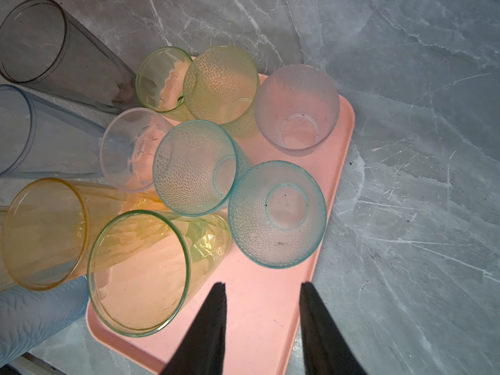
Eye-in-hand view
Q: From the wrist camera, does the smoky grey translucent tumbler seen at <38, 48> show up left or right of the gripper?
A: Left
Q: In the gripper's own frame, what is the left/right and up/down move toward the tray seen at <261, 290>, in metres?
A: 0.008 m to the left and 0.172 m down
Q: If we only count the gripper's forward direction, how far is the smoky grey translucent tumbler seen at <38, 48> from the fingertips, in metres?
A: 0.216 m
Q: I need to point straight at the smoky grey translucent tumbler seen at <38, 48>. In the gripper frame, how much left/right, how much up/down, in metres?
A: 0.255 m to the left and 0.081 m up
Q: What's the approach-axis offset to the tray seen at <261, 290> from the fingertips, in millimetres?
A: 130 mm
